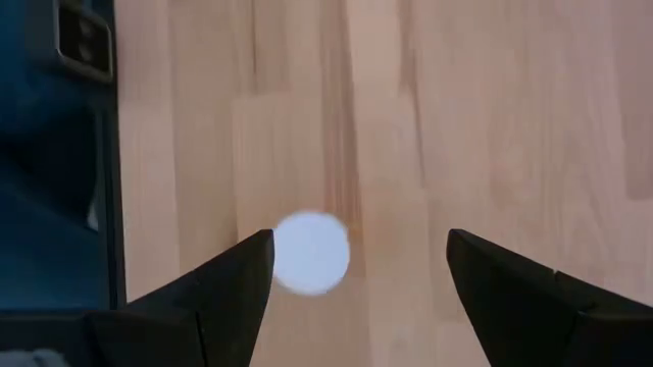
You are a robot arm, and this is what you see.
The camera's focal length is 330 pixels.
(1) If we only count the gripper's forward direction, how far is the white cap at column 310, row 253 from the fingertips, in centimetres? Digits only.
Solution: 5.7
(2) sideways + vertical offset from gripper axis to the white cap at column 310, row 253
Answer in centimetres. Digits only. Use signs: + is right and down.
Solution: -2.0, 4.0
